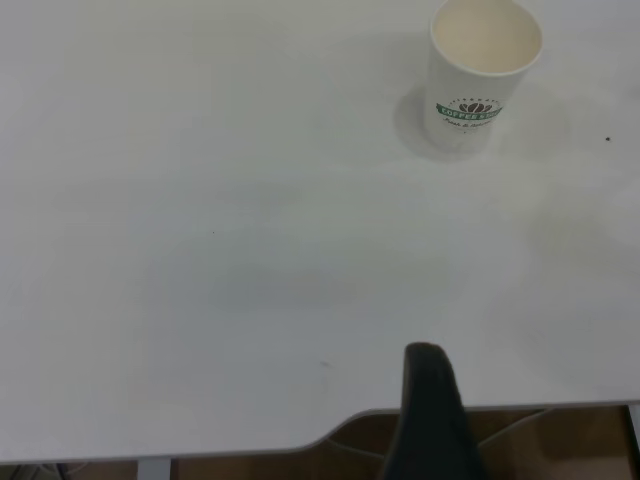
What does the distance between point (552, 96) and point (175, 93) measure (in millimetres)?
355

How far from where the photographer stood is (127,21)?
0.610 metres

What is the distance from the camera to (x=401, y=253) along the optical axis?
50.7 centimetres

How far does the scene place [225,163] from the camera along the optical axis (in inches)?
21.25

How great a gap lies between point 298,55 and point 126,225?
236 millimetres

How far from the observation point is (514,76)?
0.460m

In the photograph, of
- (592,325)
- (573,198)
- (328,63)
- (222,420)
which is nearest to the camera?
(222,420)

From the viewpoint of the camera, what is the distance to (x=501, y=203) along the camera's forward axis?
0.532 meters

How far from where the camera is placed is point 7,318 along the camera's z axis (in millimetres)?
470

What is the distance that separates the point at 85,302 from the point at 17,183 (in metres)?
0.130

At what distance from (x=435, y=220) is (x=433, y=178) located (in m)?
0.042

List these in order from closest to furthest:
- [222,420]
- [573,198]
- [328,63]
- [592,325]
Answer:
[222,420] → [592,325] → [573,198] → [328,63]

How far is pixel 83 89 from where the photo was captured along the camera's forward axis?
22.43 inches

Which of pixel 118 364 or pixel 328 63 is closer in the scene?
pixel 118 364

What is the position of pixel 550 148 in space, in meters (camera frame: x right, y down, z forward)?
(0.203, -0.090, 0.560)

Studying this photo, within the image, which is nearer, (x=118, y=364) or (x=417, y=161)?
(x=118, y=364)

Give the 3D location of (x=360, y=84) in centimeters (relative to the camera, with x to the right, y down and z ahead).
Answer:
(3.2, -15.6, 58.6)

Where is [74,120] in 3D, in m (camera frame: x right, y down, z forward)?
(-0.226, -0.114, 0.554)

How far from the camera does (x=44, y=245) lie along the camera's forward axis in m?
0.498

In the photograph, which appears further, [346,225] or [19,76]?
[19,76]

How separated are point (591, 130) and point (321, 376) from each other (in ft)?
1.120

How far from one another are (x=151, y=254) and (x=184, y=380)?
10.9 cm

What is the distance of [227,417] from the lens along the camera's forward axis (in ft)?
1.452
